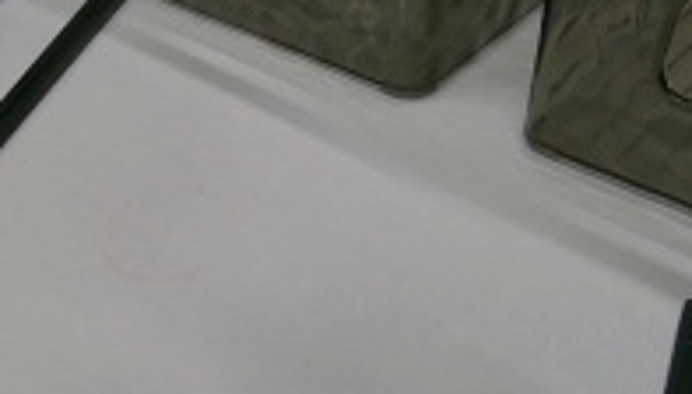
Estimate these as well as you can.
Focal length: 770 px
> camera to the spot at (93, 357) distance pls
About 7.2 inches.
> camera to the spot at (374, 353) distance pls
About 7.3 inches.
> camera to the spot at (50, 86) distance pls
About 11.0 inches.
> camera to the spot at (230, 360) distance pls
About 7.2 inches.
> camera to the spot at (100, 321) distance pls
About 7.6 inches.
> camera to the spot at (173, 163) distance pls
About 9.5 inches.
